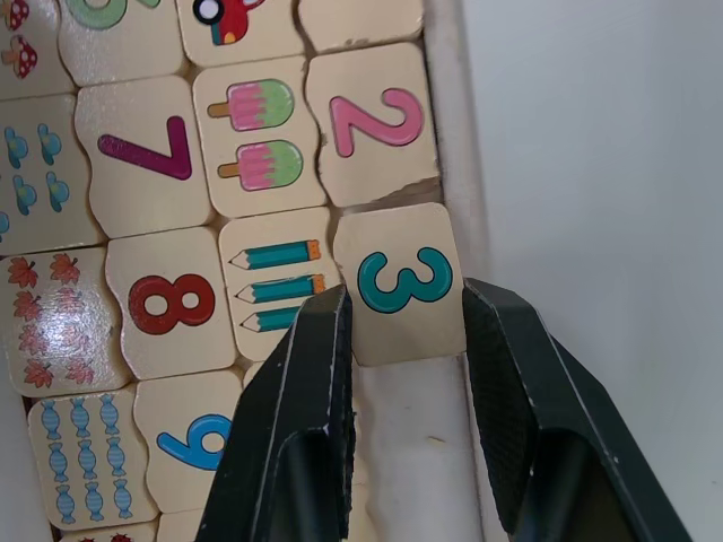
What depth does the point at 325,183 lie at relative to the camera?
105 millimetres

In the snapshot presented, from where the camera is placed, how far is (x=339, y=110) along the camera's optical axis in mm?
103

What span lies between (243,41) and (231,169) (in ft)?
0.097

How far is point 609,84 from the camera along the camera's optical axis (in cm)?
10.8

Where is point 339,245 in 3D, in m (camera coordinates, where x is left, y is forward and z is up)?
(0.005, 0.104, 0.005)

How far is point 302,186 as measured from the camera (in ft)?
0.344

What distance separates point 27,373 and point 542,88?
0.146 m

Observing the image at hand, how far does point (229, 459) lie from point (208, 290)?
0.057 m

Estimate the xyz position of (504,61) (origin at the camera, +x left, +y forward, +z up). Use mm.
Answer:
(-34, 106, 50)

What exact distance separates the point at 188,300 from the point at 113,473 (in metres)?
0.050

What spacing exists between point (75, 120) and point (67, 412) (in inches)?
2.84

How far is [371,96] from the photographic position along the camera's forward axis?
103 millimetres

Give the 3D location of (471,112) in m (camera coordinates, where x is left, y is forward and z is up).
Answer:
(-0.026, 0.107, 0.038)

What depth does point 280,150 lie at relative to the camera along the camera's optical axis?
10.4 cm

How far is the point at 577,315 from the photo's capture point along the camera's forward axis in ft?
0.373

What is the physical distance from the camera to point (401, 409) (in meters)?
0.111

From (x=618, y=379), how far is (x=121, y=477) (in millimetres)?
132

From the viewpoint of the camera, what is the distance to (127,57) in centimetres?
10.2
